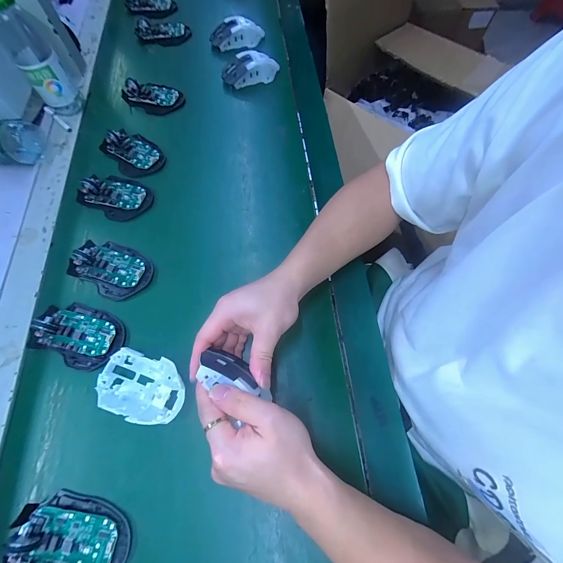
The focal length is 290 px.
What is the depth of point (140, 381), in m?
0.310
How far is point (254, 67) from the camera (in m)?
0.546
